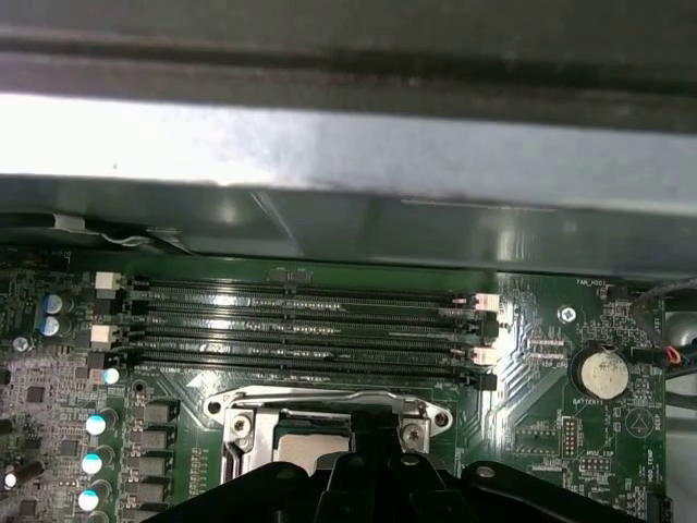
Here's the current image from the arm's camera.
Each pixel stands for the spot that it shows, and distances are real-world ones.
Based on this photo, what's the distance between point <443, 245> and point <216, 300>?
Answer:
0.098 m
How far is point <233, 505> away from point <212, 429>?
Answer:
0.095 m
what is distance of point <443, 245> to the camera
Answer:
0.137 m
Give me the depth of point <212, 429>.
Answer:
0.177 m
In this image, which is closer: point <20, 254> or point <174, 175>?
Answer:
Point <174, 175>
Given point <216, 300> and point <233, 505>, return the one closer to the camera.
Answer:
Point <233, 505>
What's the depth of point <584, 430> in this frame?
Answer:
0.180 m
